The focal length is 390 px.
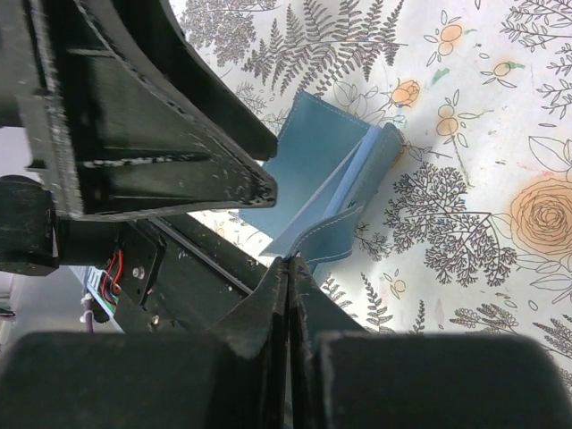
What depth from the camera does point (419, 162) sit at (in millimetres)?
243

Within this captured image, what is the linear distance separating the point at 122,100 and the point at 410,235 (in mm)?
177

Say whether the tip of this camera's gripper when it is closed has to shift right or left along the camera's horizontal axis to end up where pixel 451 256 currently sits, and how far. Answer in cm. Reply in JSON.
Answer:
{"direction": "right", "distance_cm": 9.5}

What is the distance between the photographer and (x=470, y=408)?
0.097 ft

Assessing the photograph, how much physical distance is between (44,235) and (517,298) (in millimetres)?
387

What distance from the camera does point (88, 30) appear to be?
12.9cm

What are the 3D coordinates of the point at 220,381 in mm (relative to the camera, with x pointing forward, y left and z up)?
(34, 6, -15)

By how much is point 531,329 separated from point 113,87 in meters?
0.221

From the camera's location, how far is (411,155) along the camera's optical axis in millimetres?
246

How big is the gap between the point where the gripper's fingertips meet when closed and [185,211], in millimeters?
53

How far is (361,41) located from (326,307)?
24.6cm

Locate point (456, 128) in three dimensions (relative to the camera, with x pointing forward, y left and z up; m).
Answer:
(0.231, -0.103, 0.052)

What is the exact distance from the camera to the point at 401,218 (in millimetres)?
245

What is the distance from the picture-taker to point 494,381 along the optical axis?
1.22 inches

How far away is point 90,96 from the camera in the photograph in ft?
0.464

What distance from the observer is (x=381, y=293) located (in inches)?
9.70

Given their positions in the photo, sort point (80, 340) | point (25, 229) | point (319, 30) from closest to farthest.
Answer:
point (80, 340) → point (319, 30) → point (25, 229)

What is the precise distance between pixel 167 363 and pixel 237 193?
0.443 ft

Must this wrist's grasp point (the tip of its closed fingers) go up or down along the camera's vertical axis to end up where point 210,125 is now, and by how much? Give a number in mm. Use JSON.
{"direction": "up", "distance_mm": 55}

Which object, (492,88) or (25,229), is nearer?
(492,88)

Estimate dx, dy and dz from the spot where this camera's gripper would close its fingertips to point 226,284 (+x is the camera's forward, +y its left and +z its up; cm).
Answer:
(19.0, 5.3, -4.1)

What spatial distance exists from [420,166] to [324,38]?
13.7 cm

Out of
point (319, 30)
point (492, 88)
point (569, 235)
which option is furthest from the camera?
point (319, 30)

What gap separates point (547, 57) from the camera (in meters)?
0.205

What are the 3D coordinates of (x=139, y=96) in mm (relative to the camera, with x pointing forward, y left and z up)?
(143, 54, 43)

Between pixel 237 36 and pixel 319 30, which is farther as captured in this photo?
pixel 237 36

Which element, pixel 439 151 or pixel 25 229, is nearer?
pixel 439 151
